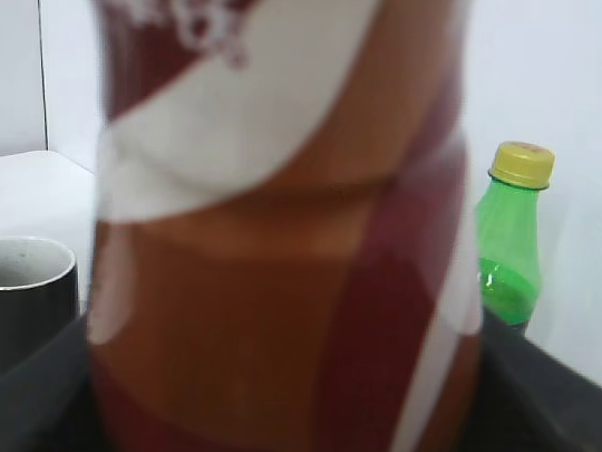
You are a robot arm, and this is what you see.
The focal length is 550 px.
(1) Where in the image do you see the black cup, and how far from the camera (in centimeters)?
Solution: (11, 303), 36 cm
(2) how far is it pixel (8, 336) to pixel (493, 133)
Solution: Approximately 36 cm.
